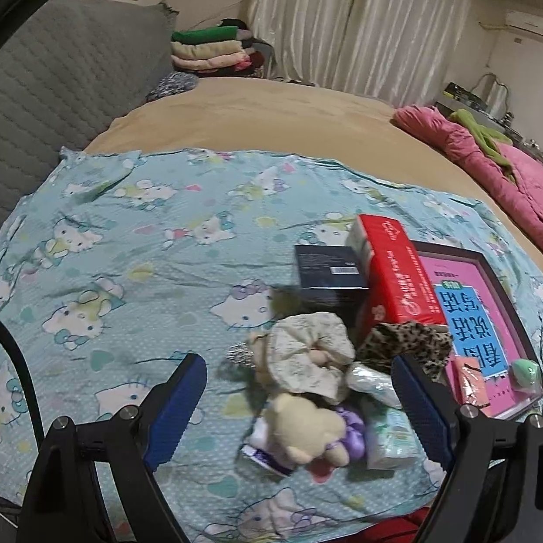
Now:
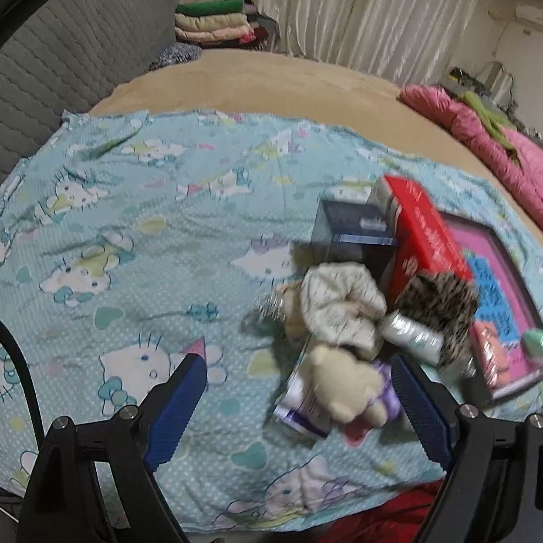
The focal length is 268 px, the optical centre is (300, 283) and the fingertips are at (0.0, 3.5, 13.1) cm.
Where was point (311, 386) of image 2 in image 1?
[273, 431]
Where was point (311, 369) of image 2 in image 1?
[273, 416]
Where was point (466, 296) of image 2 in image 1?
[433, 342]
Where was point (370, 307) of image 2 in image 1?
[338, 354]
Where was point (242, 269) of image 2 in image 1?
[221, 316]
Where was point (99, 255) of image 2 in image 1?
[93, 300]
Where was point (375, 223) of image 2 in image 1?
[347, 268]
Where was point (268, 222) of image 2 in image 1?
[248, 267]
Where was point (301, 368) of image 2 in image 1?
[266, 413]
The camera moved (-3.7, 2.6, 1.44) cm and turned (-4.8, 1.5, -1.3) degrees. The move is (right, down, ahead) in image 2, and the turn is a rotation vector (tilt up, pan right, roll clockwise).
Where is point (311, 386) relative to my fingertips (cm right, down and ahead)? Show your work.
Same point in image 1: (273, 431)
Lens distortion: too large to triangulate
Estimated depth ≈ 19.3 cm
Right of the camera ≈ 0.8 cm
Down from the camera ≈ 7.8 cm
From the fingertips = (right, down, depth) − fingertips = (0.8, 7.8, 19.3) − (0.0, 3.5, 13.1) = (0.8, 4.3, 6.2) cm
Between the fingers? no
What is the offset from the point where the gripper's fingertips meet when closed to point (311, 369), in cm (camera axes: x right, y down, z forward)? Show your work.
Same point in image 1: (273, 416)
Lens distortion: large, but it has little effect on this depth
With the camera's turn undone = (273, 416) rotated by (4.8, -1.5, 1.3) degrees = (264, 389)
Shift in x = 264 − 311 = -47 px
Pixels from centre = 264 − 300 = -36 px
Depth = (focal length × move right − pixels from centre × move ahead) / shift = (268 × (-3.7) − (-36) × 1.44) / (-47) = (-991.6 − (-51.84)) / (-47) = -939.76 / (-47) = 20.0 cm
Right of the camera ≈ 0.8 cm
Down from the camera ≈ 6.7 cm
From the fingertips = (right, down, depth) − fingertips = (0.8, 6.7, 20.0) − (0.0, 3.5, 13.1) = (0.8, 3.2, 6.9) cm
Between the fingers? no
